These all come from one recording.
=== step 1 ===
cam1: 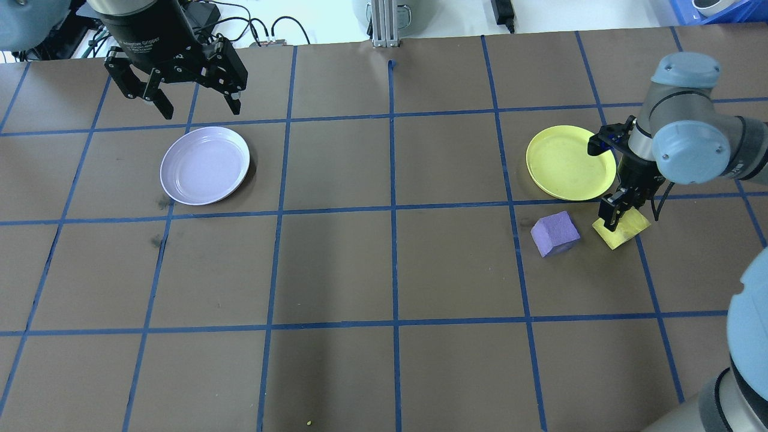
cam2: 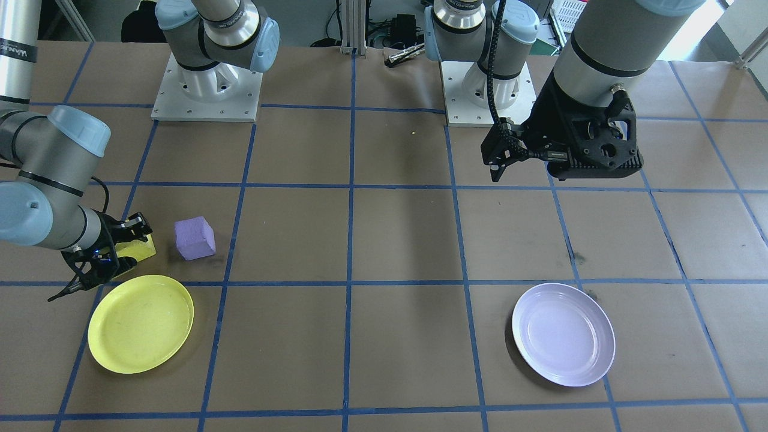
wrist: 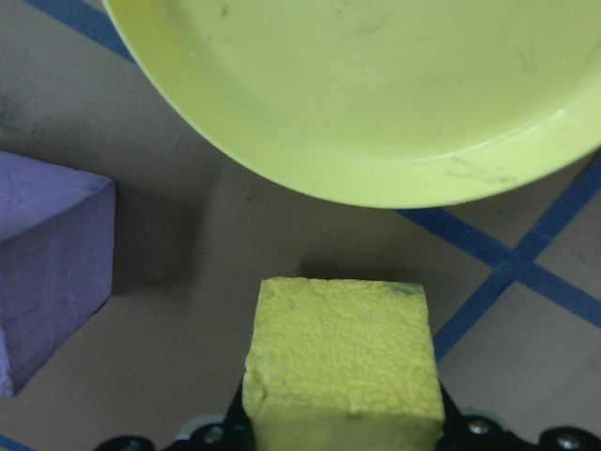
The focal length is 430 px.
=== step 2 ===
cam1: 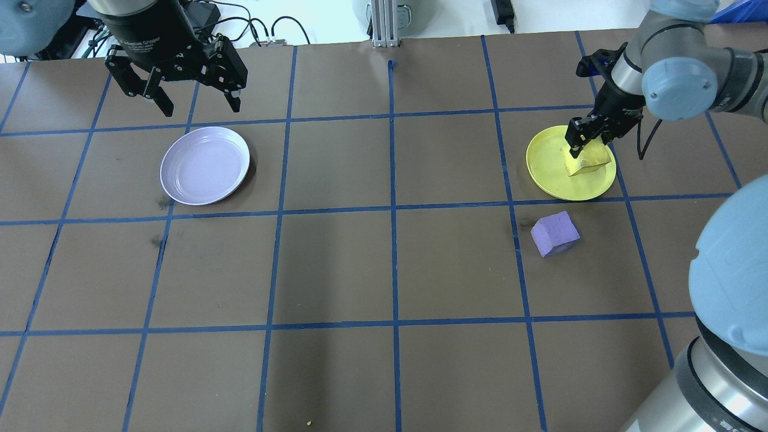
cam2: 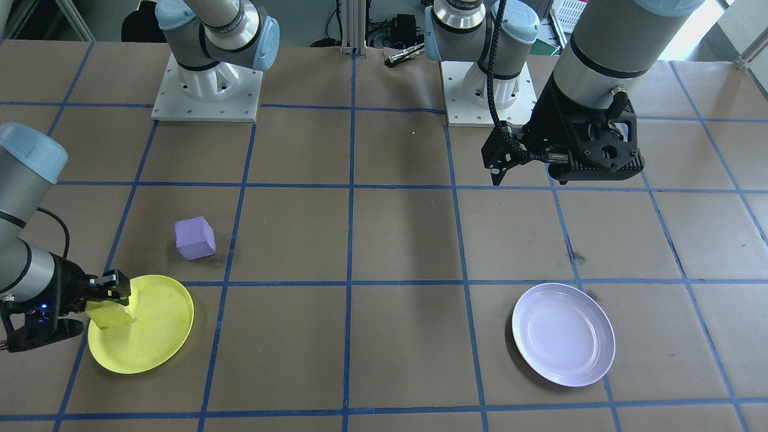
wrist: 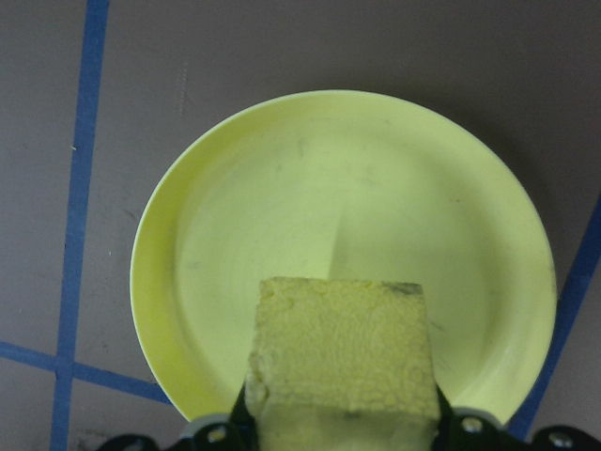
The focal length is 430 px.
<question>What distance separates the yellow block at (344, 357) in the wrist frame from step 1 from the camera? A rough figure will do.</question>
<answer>approx. 5 in</answer>
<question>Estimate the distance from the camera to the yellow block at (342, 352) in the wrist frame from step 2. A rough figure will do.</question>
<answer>approx. 5 in</answer>
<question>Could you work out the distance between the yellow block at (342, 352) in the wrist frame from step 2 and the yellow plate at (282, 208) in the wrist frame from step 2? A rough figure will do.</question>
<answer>approx. 3 in</answer>
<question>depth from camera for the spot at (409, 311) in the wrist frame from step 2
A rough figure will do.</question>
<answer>approx. 6 in</answer>
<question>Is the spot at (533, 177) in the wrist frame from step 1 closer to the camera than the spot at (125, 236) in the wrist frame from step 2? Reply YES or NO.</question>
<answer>YES</answer>
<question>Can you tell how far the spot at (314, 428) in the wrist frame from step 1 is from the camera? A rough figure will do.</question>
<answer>approx. 5 in</answer>
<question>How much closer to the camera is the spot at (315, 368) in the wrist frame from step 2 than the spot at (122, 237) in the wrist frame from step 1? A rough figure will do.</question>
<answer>2 in</answer>
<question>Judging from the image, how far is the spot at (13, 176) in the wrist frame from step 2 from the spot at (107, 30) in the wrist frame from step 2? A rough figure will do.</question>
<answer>approx. 3 in</answer>
